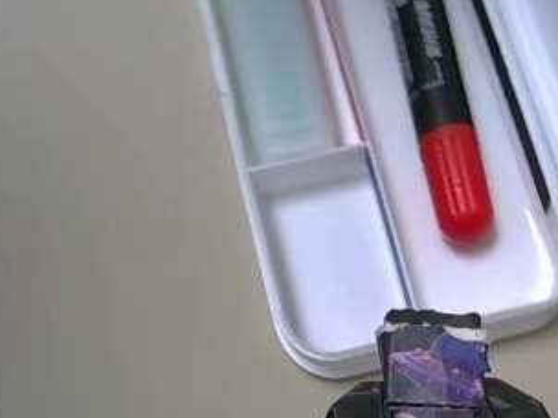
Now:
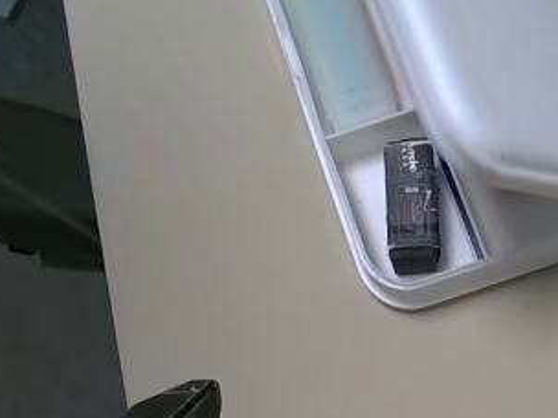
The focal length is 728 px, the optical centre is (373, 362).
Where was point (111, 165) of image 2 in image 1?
[0, 177]
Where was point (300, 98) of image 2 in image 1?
[225, 119]
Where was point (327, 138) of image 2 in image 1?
[252, 170]
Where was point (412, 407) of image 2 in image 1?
out of view
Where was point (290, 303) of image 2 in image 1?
[195, 359]
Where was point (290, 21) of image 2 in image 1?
[223, 26]
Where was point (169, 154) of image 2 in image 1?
[70, 170]
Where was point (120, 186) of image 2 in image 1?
[8, 202]
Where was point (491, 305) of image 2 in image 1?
hidden
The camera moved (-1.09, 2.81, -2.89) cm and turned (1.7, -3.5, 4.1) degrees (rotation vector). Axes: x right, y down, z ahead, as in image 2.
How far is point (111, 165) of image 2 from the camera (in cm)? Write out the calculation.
Match in image 1: (0, 177)
Lens distortion: small
With the camera's turn undone = (0, 177) rotated by (-1.7, 3.5, -4.1) degrees = (46, 229)
Disparity in x = 46 - 111 = -65 px
Pixels from centre = 46 - 373 = -327 px
Depth = (focal length × move right - pixels from centre × move ahead) / disparity = (728 × (-1.09) - (-327) × (-2.89)) / (-65) = (-793.52 - 945.03) / (-65) = -1738.55 / (-65) = 26.7 cm
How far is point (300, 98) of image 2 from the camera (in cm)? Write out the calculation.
Match in image 1: (225, 119)
Lens distortion: small
With the camera's turn undone = (225, 119) rotated by (-1.7, 3.5, -4.1) degrees = (256, 155)
Disparity in y = 155 - 98 = 57 px
Pixels from centre = 155 - 362 = -207 px
Depth = (focal length × move down - pixels from centre × move ahead) / disparity = (728 × 2.81 - (-207) × (-2.89)) / 57 = (2045.68 - 598.23) / 57 = 1447.45 / 57 = 25.4 cm
